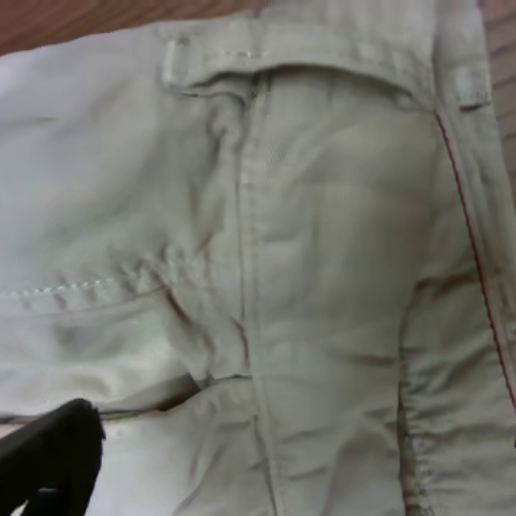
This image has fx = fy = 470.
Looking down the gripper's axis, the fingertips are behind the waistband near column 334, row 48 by 12 cm.
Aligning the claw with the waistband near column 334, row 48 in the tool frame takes 1 cm to the right and 7 cm up.
